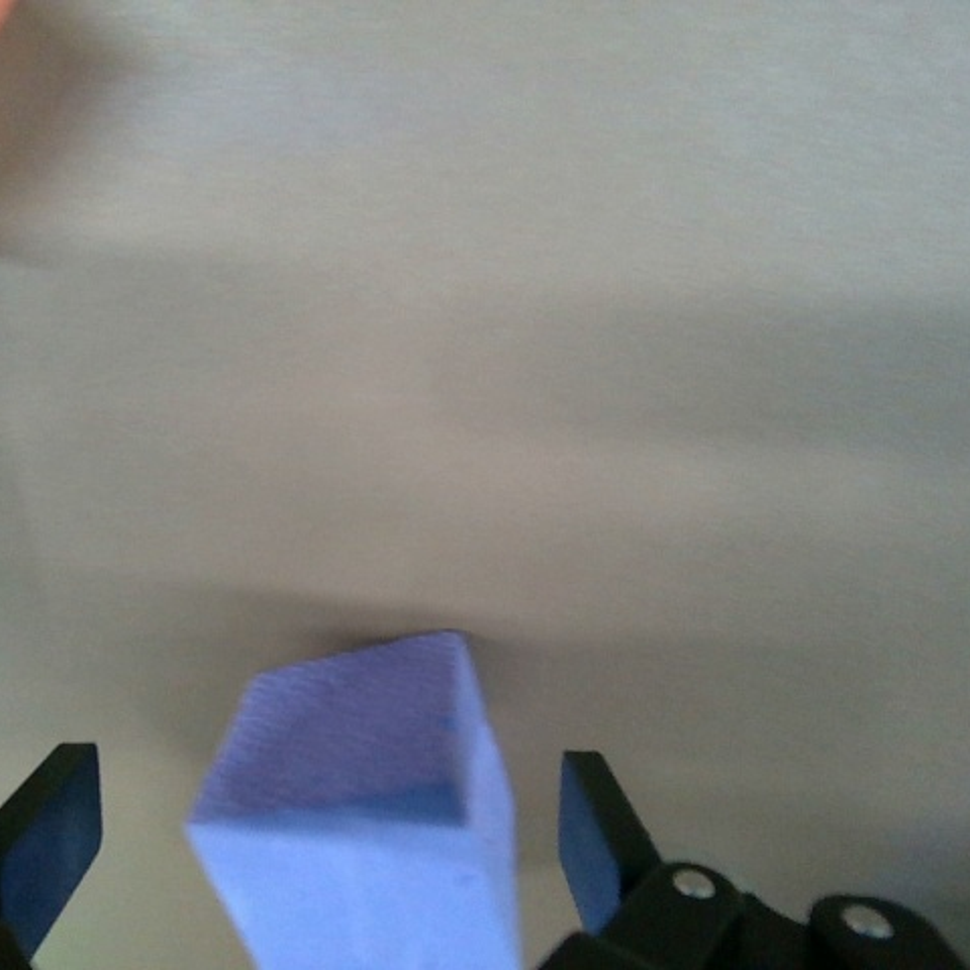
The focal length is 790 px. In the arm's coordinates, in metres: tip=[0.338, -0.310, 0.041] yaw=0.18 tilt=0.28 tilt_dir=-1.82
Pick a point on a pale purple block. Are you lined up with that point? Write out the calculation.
Pale purple block: pixel (364, 809)
Where the gripper would land: (331, 790)
Error right in the picture ~ 0.007 m
Error up in the picture ~ 0.001 m
Picture right, in the arm's axes = (cos(yaw), sin(yaw)) = (cos(0.18), sin(0.18)) = (0.984, 0.179)
Picture up, in the arm's axes = (-sin(yaw), cos(yaw)) = (-0.179, 0.984)
Move = error right * picture right + error up * picture up = 0.007 * (0.984, 0.179) + 0.001 * (-0.179, 0.984) = (0.007, 0.002) m
New position = tip + move = (0.338, -0.310) + (0.007, 0.002) = (0.345, -0.308) m
Distance to move = sqrt(0.007**2 + 0.002**2) = 0.007 m
Lined up (within 0.02 m)? 0.007 < 0.02, so yes
